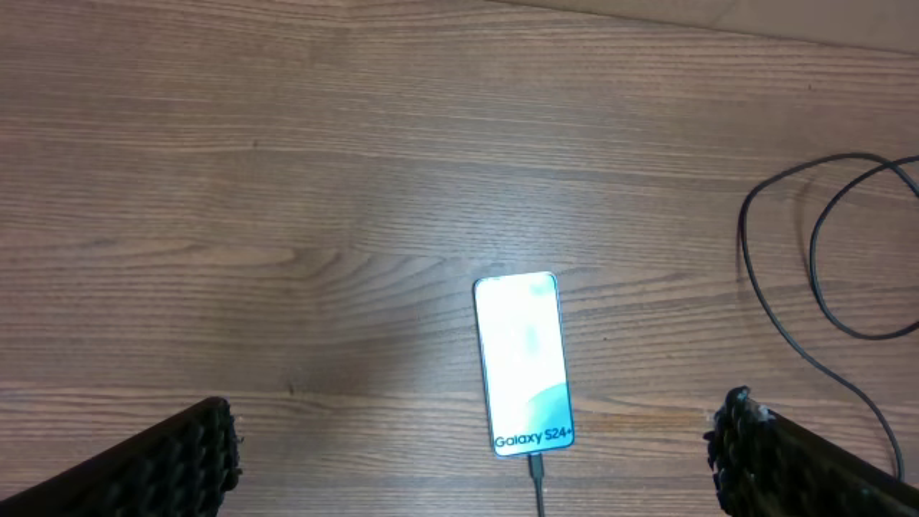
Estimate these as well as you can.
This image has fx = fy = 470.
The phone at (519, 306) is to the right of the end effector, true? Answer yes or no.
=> yes
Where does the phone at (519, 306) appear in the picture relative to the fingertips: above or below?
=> In the picture, the phone at (519, 306) is above the fingertips.
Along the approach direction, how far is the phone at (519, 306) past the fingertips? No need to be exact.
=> Looks like 29 cm.
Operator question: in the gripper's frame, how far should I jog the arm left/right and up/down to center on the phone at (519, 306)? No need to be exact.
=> The gripper should go 5 cm to the right and 15 cm down.
